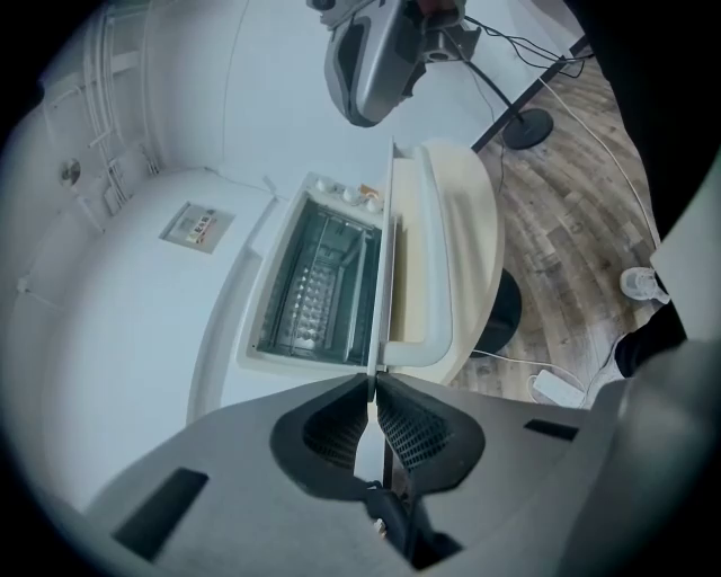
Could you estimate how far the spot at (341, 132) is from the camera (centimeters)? It's about 106.4 centimeters away.
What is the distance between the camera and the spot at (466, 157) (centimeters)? I'd say 25.6 centimeters.
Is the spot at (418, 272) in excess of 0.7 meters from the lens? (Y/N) N
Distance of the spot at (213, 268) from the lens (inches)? I'd estimate 38.7 inches.
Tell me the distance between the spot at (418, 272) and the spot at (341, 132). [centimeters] They're about 143.1 centimeters apart.
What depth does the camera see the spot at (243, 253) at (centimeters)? The spot at (243, 253) sits about 119.8 centimeters away.
